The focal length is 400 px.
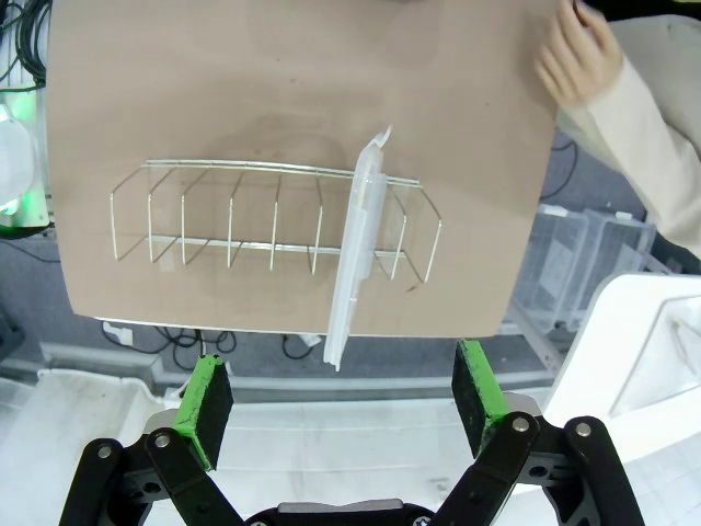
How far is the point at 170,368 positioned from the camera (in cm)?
158.7

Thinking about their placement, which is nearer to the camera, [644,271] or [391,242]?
[391,242]

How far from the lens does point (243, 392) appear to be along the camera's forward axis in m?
1.702

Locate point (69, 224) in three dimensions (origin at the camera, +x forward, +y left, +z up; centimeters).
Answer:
(40.0, 35.2, 5.6)

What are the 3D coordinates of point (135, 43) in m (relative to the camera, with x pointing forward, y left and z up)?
(0.327, 0.232, 0.240)

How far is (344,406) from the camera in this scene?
67.16 inches

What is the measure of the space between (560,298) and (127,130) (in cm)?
166.3

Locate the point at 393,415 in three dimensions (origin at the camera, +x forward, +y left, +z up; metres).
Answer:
(1.674, -0.172, -0.645)

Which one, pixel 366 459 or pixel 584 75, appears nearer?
pixel 584 75

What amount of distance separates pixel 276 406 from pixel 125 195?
145.4cm

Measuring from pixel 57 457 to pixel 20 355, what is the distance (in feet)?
2.673

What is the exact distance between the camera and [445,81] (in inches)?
15.21

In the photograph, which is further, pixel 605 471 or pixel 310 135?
pixel 310 135

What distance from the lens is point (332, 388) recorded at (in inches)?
68.56

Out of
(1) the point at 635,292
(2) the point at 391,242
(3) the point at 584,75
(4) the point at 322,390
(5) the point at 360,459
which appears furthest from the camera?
(4) the point at 322,390

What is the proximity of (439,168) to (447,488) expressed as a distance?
1366 mm

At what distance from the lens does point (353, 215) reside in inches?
10.99

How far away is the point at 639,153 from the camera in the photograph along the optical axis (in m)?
0.330

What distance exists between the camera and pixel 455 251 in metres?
0.474

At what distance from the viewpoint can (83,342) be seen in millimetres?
1509

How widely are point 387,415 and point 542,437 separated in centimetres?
169.1

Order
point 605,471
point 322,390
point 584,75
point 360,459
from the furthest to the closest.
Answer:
point 322,390
point 360,459
point 584,75
point 605,471

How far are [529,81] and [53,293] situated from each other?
6.125 ft
